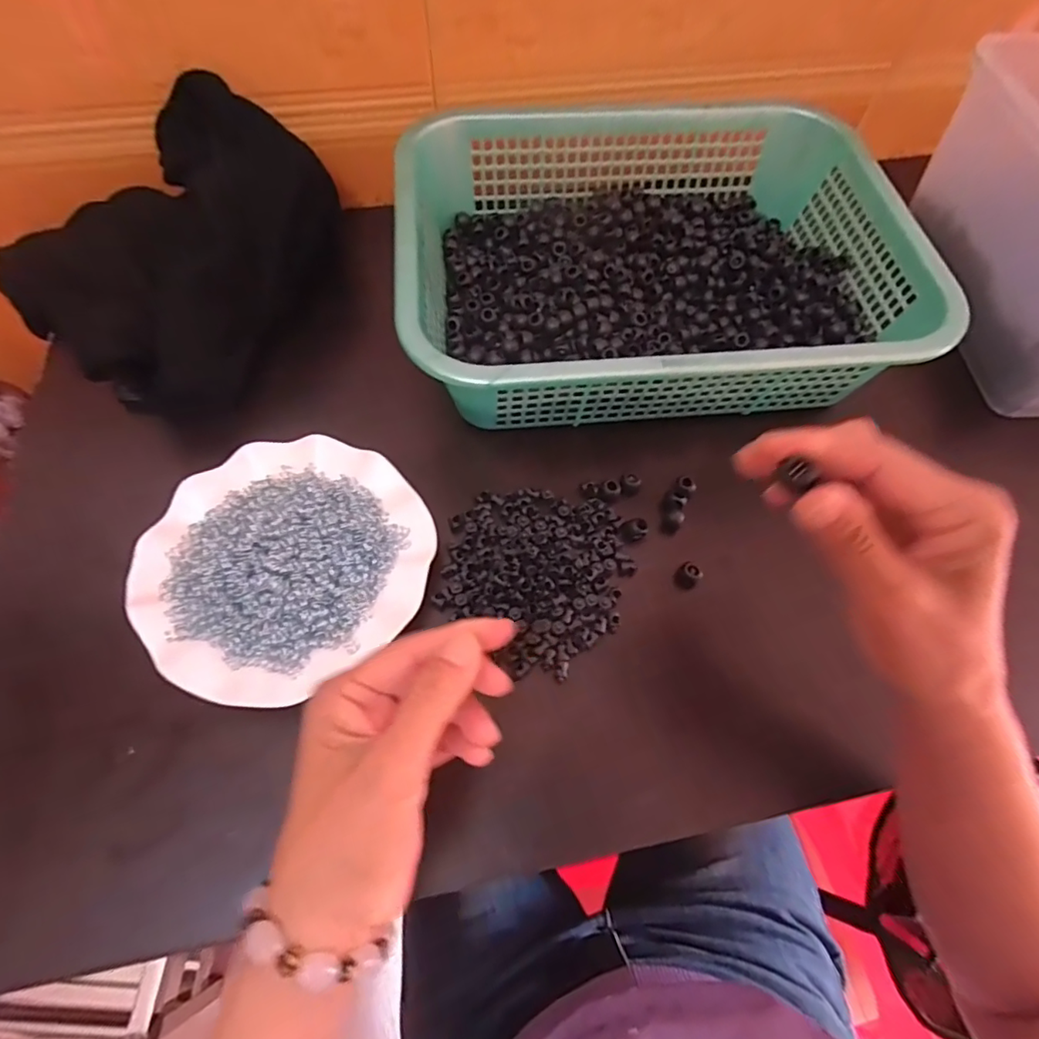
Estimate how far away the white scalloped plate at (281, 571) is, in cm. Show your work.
Edge pixels: (127, 573), (429, 573)
Physical span ≈ 20.4 cm
Span in the image = 429 - 127 = 302 px
Focal length ≈ 550 px
Depth = focal length × physical span / span in the image = 550 × 20.4 / 302 = 37.2 cm
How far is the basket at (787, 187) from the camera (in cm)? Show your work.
Edge pixels: (393, 309), (955, 277)
Physical span ≈ 46.2 cm
Span in the image = √((955 - 393)² + (309 - 277)²) = 563 px
Depth = focal length × physical span / span in the image = 550 × 46.2 / 563 = 45.1 cm
